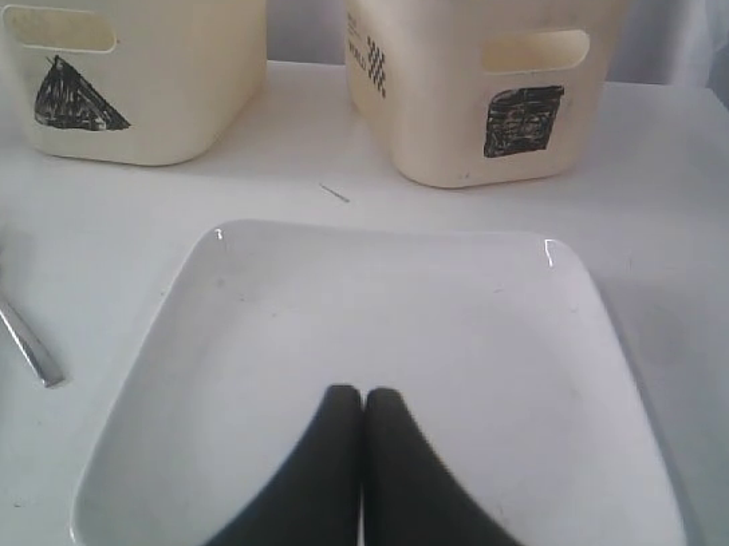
the squarish white plate at (378, 308) observed depth: 40.0 centimeters
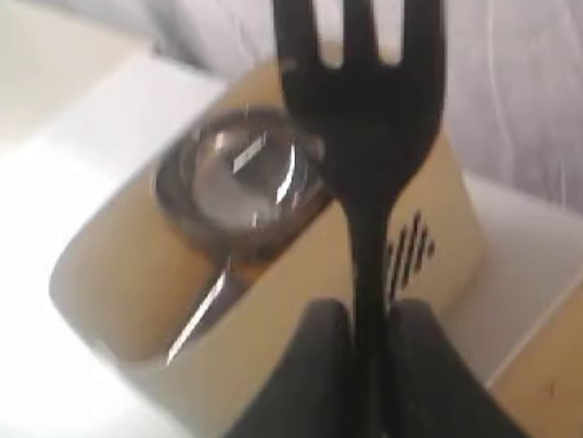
the point at (248, 37) observed depth: 90.6 centimeters
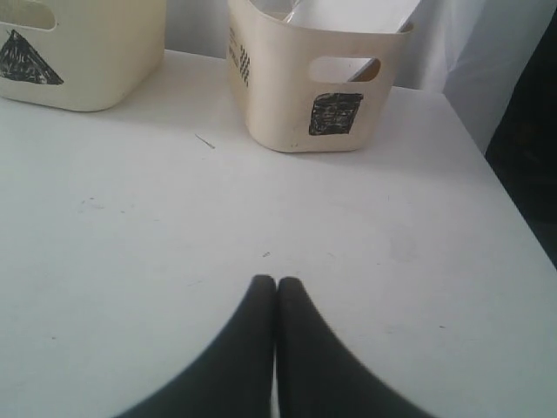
the square bin at (296, 86) observed depth: 45.2 centimeters
